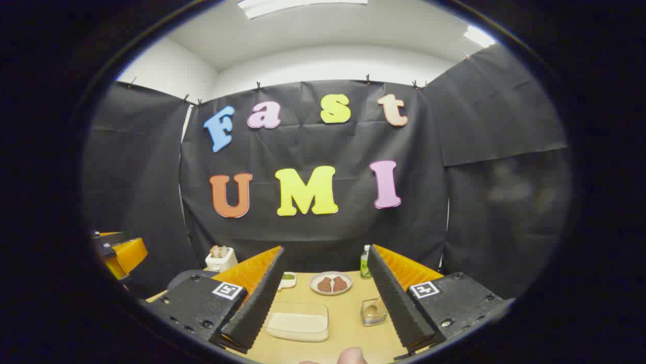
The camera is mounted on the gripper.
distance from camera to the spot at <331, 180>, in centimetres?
96cm
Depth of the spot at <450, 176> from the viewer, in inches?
34in
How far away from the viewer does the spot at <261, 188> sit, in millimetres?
944mm
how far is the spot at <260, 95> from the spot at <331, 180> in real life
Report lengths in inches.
35in
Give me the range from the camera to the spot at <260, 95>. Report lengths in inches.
40in
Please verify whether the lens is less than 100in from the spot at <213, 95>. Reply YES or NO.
YES
